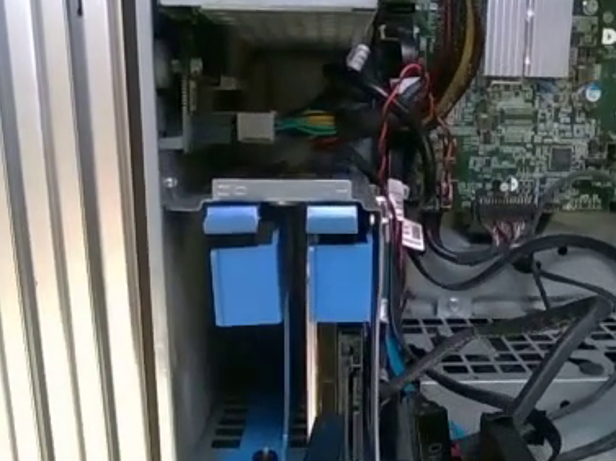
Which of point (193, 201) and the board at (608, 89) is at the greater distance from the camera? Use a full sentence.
In terms of distance to the camera, between point (193, 201) and the board at (608, 89) the larger belongs to the board at (608, 89).
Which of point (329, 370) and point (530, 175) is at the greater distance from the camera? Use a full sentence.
In terms of distance to the camera, between point (329, 370) and point (530, 175) the larger belongs to point (530, 175).
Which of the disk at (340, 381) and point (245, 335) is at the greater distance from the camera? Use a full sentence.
In terms of distance to the camera, between the disk at (340, 381) and point (245, 335) the larger belongs to point (245, 335).
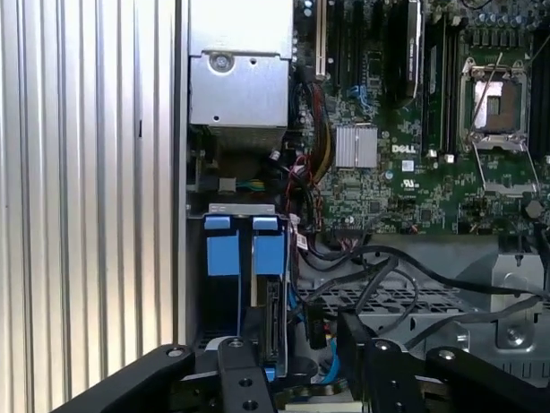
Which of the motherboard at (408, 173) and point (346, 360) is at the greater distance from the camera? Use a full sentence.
In terms of distance to the camera, between the motherboard at (408, 173) and point (346, 360) the larger belongs to the motherboard at (408, 173).
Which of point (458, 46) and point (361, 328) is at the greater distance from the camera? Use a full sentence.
In terms of distance to the camera, between point (458, 46) and point (361, 328) the larger belongs to point (458, 46).
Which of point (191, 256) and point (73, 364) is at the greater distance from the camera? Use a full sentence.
In terms of distance to the camera, between point (191, 256) and point (73, 364) the larger belongs to point (73, 364).
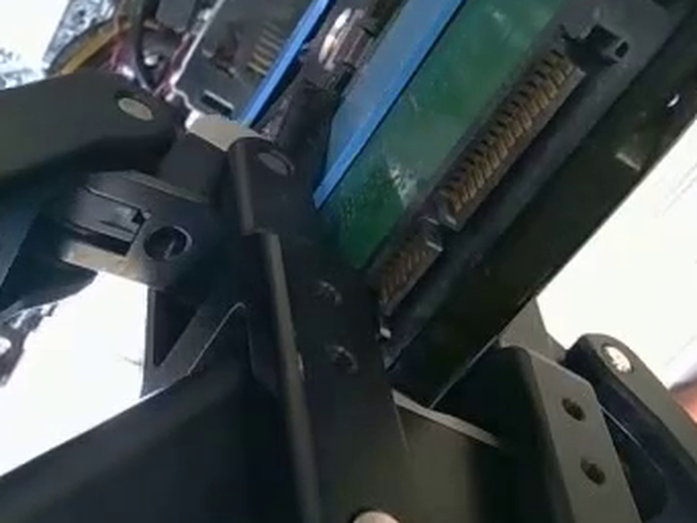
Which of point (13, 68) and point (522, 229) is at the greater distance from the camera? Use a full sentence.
In terms of distance to the camera, between point (13, 68) and point (522, 229) the larger belongs to point (13, 68).
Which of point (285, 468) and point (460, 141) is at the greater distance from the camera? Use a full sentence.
In terms of distance to the camera, between point (285, 468) and point (460, 141) the larger belongs to point (460, 141).
